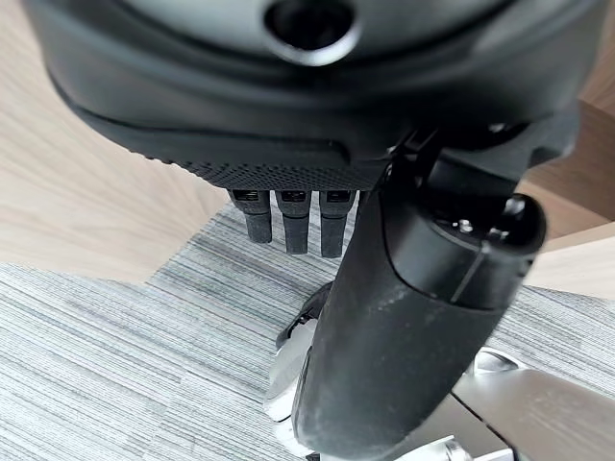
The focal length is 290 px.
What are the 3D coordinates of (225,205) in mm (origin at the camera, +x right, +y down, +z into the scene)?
(-195, -74, 594)

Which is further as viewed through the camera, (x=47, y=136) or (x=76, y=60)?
(x=47, y=136)

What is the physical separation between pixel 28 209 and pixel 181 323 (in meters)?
0.363

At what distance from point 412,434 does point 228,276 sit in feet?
1.571

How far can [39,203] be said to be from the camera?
25.1 centimetres

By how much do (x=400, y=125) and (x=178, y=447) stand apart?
67.5 cm

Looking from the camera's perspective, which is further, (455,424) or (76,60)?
(455,424)

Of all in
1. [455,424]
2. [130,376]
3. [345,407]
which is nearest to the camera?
[345,407]

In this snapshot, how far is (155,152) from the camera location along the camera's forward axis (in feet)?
0.206

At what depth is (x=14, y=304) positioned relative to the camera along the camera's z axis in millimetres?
548

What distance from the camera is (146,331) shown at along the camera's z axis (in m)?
0.554

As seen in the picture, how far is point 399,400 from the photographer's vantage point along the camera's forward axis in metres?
0.068

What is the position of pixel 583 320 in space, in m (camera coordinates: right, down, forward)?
(0.533, 0.160, 0.589)

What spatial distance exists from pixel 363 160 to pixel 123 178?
1.096 ft

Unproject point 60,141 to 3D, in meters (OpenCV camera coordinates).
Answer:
(-0.204, -0.078, 0.227)

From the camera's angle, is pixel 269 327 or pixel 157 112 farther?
pixel 269 327

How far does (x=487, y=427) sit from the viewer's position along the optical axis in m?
0.147

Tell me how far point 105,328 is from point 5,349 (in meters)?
0.189

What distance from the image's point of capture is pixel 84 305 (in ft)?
1.821

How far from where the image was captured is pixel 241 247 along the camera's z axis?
58.6 cm

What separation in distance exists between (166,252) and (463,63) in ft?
1.856

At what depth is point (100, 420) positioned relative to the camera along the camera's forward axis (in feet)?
1.730

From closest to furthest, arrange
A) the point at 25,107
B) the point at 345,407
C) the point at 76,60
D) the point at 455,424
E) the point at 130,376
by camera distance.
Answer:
the point at 76,60
the point at 345,407
the point at 455,424
the point at 25,107
the point at 130,376
